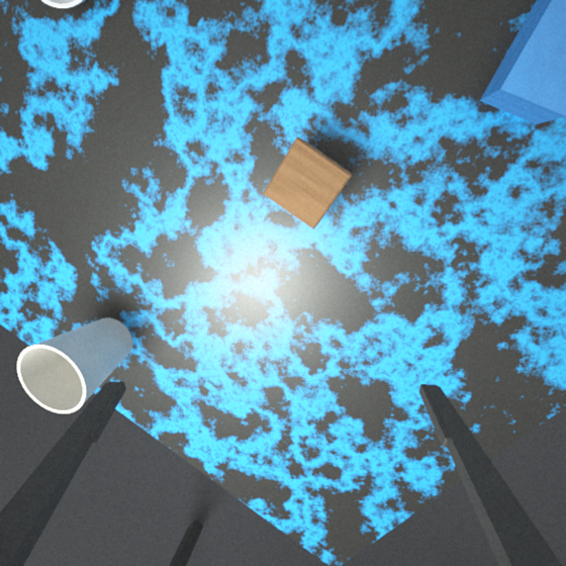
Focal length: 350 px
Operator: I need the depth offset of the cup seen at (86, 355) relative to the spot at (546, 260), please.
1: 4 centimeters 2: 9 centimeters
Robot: 1
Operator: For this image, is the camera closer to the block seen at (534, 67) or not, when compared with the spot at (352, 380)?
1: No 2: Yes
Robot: 2
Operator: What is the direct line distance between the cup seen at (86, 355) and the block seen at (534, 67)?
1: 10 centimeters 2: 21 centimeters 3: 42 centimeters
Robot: 3
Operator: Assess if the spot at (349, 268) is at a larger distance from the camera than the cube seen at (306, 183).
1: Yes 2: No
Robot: 1
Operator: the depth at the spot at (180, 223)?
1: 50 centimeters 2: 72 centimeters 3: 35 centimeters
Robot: 3
